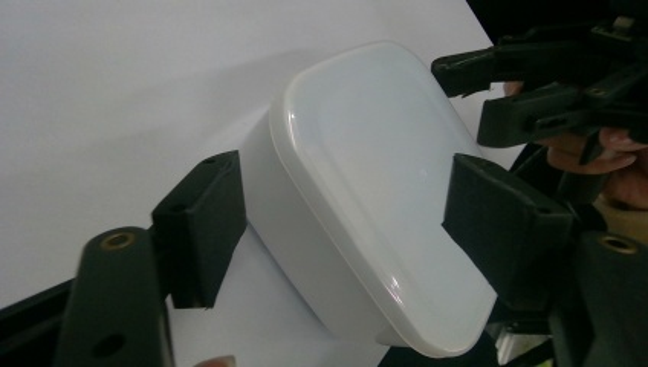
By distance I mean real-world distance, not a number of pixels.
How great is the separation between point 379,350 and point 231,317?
0.086 meters

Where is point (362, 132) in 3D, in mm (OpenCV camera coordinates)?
(17, -21, 137)

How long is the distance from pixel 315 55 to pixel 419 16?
18.4cm

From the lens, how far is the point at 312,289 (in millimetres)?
149

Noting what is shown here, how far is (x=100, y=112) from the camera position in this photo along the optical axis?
133mm

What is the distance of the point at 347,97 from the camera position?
0.138 metres

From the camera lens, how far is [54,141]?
120 millimetres

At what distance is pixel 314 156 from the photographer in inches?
4.59

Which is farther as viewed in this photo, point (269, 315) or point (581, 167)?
point (581, 167)

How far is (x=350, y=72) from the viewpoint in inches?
5.69

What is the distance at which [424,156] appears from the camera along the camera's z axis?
0.157 meters

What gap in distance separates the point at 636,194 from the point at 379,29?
0.753ft

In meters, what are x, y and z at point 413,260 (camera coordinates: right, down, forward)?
(0.036, 0.031, 0.130)

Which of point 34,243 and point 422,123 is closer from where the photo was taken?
point 34,243

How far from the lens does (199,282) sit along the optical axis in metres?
0.080

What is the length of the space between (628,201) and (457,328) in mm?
198

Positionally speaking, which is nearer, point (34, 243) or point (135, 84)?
point (34, 243)

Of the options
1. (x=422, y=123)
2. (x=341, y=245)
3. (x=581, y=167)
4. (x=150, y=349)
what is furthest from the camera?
(x=581, y=167)

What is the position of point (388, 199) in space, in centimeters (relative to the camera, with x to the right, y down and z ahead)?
(2.7, 0.7, 13.3)

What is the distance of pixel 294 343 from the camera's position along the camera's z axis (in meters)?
0.149

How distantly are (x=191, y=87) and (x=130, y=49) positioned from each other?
3.0cm

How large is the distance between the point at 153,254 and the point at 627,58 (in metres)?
0.235

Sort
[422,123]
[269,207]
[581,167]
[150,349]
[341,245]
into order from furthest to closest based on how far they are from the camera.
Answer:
[581,167] → [422,123] → [269,207] → [341,245] → [150,349]
